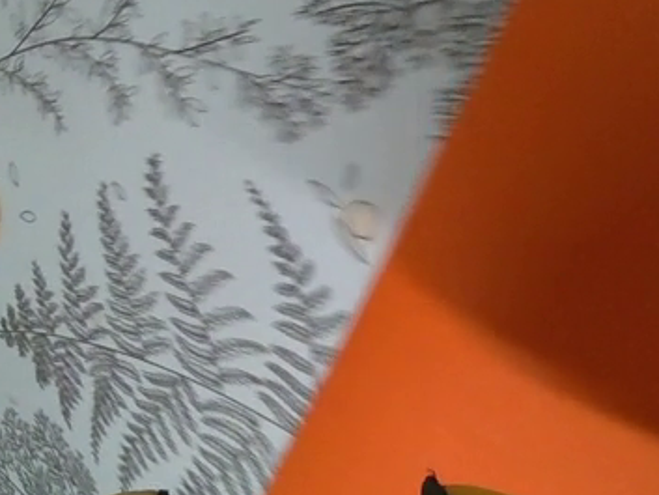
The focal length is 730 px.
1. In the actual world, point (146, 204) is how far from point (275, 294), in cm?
4.1 cm
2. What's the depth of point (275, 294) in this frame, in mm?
154 mm
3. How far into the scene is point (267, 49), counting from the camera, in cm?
14.4 cm
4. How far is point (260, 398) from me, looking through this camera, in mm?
161 mm
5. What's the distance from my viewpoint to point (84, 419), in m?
0.198 m
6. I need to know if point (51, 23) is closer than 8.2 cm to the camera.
no
